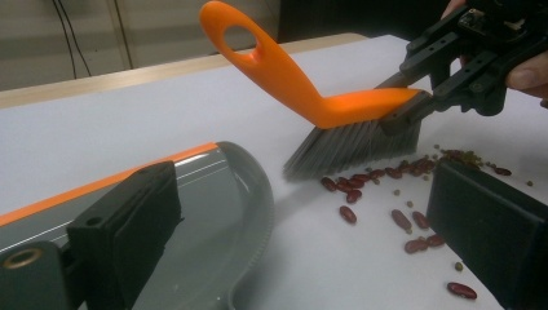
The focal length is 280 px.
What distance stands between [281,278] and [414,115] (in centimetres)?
15.3

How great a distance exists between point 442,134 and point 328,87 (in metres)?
0.159

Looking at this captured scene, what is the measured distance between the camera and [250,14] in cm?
155.6

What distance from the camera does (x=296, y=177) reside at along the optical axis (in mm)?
249

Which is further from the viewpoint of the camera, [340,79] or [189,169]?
[340,79]

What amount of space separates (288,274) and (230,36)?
5.237ft

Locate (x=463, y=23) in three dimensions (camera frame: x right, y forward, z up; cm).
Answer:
(14.4, 21.2, 10.0)

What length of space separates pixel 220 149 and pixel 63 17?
1245 millimetres

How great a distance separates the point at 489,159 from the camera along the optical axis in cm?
29.3

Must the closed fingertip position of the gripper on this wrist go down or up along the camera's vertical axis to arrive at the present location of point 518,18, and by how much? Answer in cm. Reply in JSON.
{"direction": "up", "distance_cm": 10.0}

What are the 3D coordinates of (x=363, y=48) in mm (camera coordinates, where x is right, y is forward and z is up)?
(177, 554, 212)

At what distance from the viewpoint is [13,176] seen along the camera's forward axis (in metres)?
0.223

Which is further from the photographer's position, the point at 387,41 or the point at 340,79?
the point at 387,41

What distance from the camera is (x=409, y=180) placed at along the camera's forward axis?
0.257m

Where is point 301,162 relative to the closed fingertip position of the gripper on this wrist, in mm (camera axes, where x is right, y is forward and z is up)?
(14, 126, 2)

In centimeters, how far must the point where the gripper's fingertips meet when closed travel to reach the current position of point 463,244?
5.9

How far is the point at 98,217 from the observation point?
0.197 ft

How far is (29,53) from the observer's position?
1.066m

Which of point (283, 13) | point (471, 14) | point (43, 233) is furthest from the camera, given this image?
point (283, 13)

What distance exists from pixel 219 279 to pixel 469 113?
0.383 metres

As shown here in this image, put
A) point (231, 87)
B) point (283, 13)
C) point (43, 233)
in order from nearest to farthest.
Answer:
1. point (43, 233)
2. point (231, 87)
3. point (283, 13)

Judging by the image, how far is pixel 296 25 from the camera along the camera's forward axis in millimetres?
1501

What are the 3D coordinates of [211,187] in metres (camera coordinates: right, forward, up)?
(-0.051, 0.227, -0.027)

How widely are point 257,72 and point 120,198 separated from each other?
11.6 centimetres

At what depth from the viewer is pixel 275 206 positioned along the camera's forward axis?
8.73 inches

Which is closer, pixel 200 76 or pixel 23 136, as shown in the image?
pixel 23 136

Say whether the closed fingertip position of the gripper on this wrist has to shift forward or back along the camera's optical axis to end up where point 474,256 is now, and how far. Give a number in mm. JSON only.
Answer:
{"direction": "back", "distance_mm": 43}
